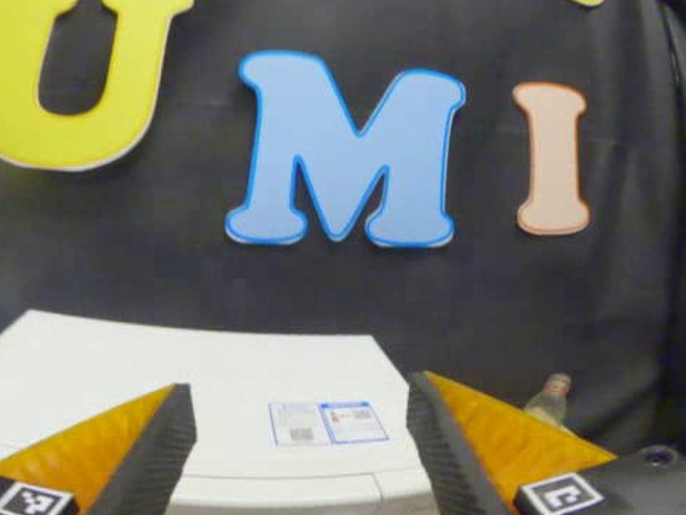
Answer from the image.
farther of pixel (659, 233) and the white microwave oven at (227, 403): Pixel (659, 233)
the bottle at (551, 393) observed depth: 20.3 inches
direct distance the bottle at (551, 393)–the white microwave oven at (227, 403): 15.4 inches
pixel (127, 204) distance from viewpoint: 22.4 inches
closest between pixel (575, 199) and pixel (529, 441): Pixel (529, 441)
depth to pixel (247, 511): 9.9 inches
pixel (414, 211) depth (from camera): 27.3 inches
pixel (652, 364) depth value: 32.9 inches
